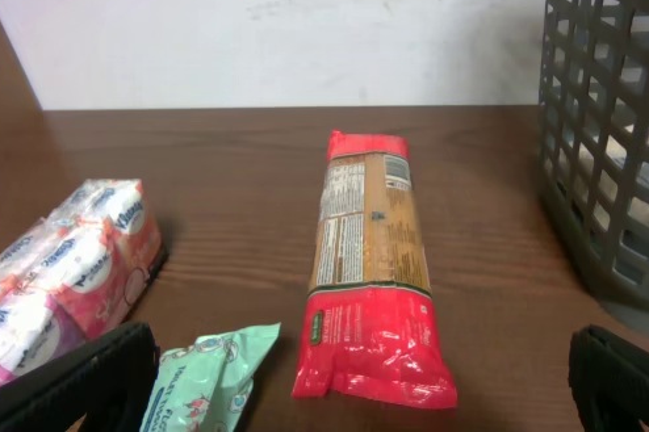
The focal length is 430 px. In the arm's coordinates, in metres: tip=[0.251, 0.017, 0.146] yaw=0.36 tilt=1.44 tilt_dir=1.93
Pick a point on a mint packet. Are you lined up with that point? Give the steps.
Mint packet: pixel (202, 390)
Spot straight below the gripper: below the picture
Offset right in the picture ≈ -0.081 m
Offset up in the picture ≈ 0.059 m
Picture right, in the arm's axes = (cos(yaw), sin(yaw)) = (cos(0.36), sin(0.36)) = (0.936, 0.352)
Picture up, in the arm's axes = (-sin(yaw), cos(yaw)) = (-0.352, 0.936)
Move = offset right * picture right + offset up * picture up = -0.081 * (0.936, 0.352) + 0.059 * (-0.352, 0.936) = (-0.097, 0.027) m
Target = tip + move = (0.251, 0.017) + (-0.097, 0.027) = (0.154, 0.044) m
Distance to move = sqrt((-0.097)^2 + 0.027^2) = 0.101 m
Lined up (within 0.02 m)? 0.101 >= 0.02, so no
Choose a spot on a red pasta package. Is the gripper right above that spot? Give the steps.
Red pasta package: pixel (372, 359)
Spot straight below the gripper: below the picture
Offset right in the picture ≈ 0.002 m
Offset up in the picture ≈ 0.091 m
Picture right, in the arm's axes = (cos(yaw), sin(yaw)) = (cos(0.36), sin(0.36)) = (0.936, 0.352)
Picture up, in the arm's axes = (-sin(yaw), cos(yaw)) = (-0.352, 0.936)
Move = offset right * picture right + offset up * picture up = 0.002 * (0.936, 0.352) + 0.091 * (-0.352, 0.936) = (-0.030, 0.086) m
Target = tip + move = (0.251, 0.017) + (-0.030, 0.086) = (0.221, 0.103) m
Distance to move = sqrt((-0.030)^2 + 0.086^2) = 0.091 m
Lined up (within 0.02 m)? 0.091 >= 0.02, so no
